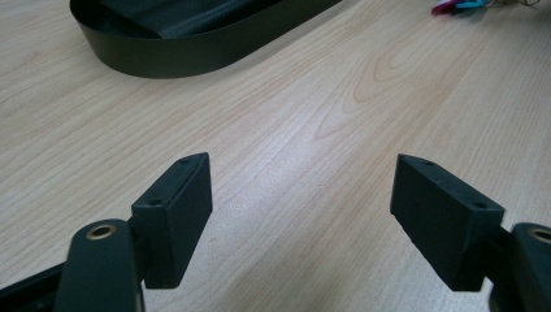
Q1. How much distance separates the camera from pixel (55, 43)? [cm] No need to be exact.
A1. 23 centimeters.

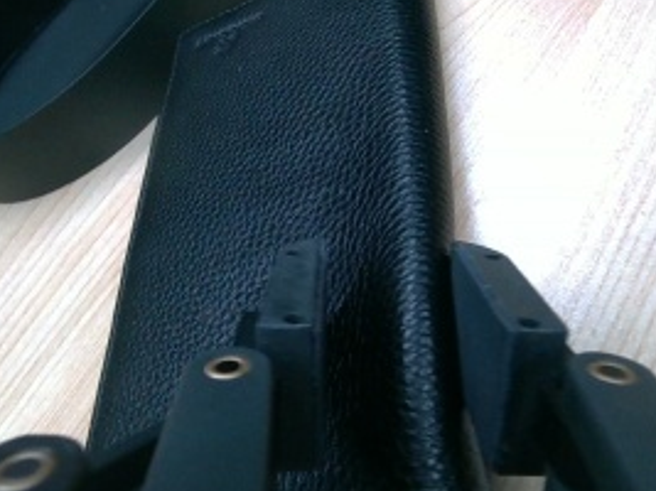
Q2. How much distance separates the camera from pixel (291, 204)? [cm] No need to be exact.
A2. 13 centimeters.

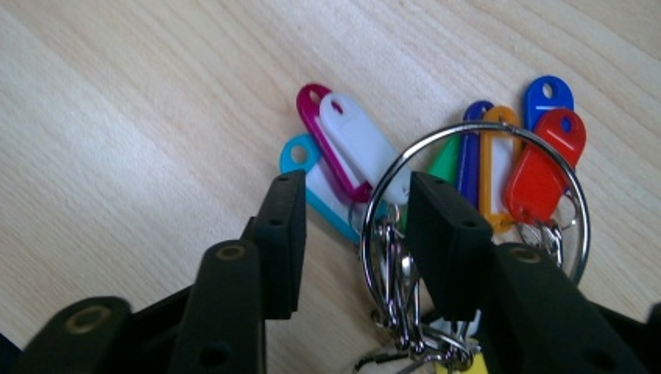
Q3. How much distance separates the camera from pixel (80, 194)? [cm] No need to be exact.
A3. 13 centimeters.

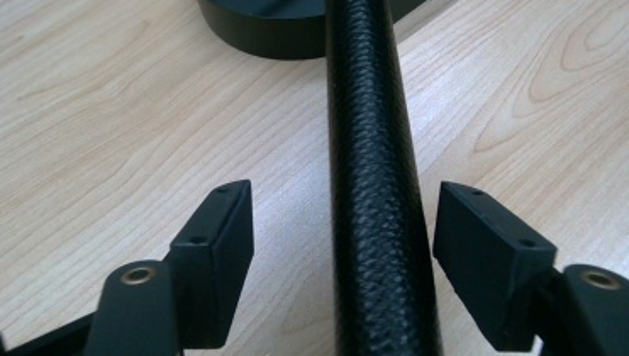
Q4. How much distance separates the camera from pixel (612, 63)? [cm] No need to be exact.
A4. 21 centimeters.

